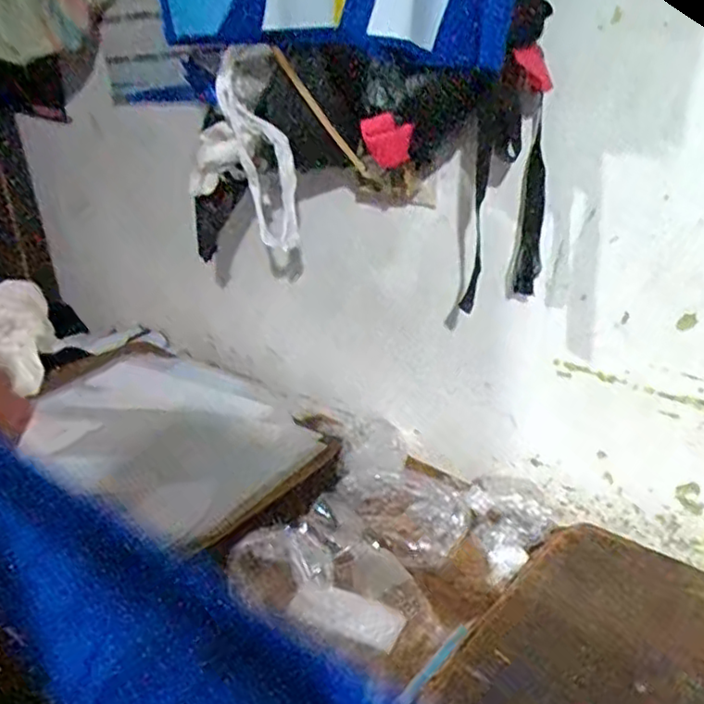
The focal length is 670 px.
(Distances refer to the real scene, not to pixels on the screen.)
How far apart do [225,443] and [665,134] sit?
0.737 metres

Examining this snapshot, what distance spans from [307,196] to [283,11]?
25.8 cm

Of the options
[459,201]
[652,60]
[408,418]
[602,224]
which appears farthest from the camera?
[408,418]

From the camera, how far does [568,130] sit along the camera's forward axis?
78.5 centimetres

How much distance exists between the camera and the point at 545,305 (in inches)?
35.19

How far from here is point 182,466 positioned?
3.361 feet

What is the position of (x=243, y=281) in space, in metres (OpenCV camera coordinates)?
(-0.206, -0.134, 1.266)

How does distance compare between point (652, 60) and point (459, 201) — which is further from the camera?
point (459, 201)

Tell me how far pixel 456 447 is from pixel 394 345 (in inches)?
7.85

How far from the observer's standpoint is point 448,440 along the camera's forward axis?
1.102m

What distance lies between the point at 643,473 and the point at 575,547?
136 millimetres

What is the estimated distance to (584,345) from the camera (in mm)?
891

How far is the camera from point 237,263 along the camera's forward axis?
123.9cm

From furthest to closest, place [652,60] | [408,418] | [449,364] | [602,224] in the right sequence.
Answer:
[408,418] > [449,364] > [602,224] > [652,60]

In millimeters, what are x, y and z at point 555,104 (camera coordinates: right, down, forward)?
(234, -285, 771)

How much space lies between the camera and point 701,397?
82.2cm

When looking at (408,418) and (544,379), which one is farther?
(408,418)

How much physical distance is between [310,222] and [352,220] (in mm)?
68

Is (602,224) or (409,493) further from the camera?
(409,493)

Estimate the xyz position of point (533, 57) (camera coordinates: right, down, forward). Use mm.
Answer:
(197, -321, 730)

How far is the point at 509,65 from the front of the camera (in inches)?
28.40

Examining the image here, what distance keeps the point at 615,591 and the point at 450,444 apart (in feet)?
1.184

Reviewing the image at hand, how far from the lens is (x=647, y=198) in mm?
766
